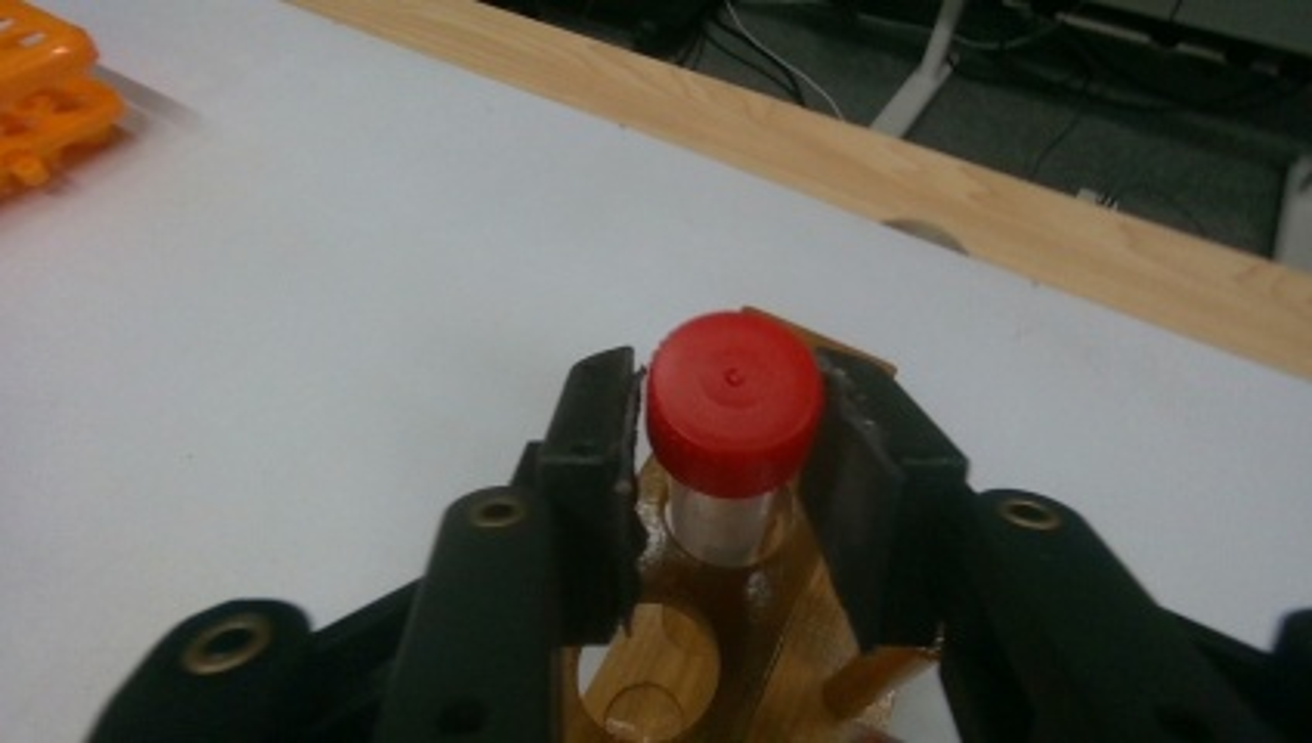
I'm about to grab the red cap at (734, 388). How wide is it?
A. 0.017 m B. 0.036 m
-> A.
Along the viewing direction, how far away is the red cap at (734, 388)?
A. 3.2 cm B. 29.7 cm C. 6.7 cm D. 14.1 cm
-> C.
